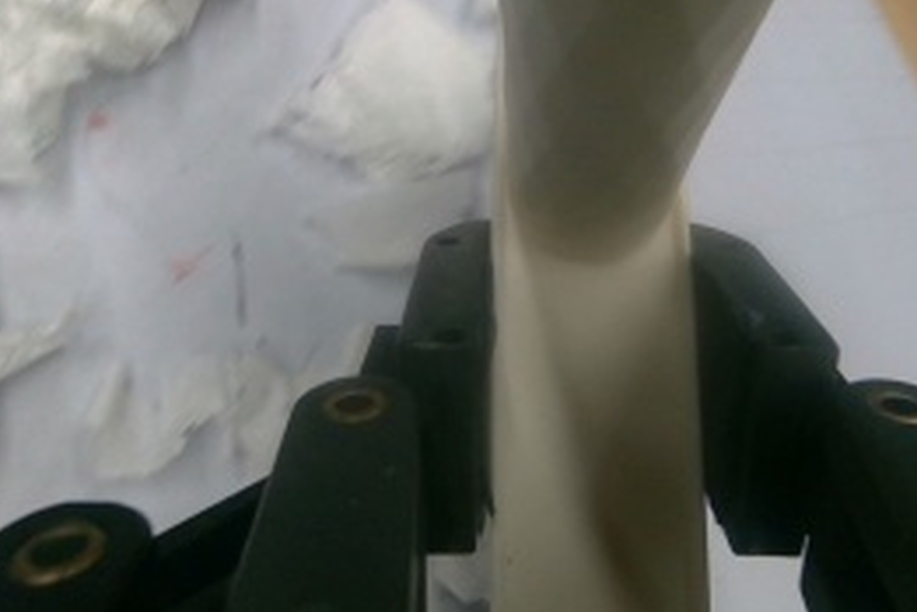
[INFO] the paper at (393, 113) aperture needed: 4.8 cm
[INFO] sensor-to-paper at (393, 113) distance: 22.0 cm
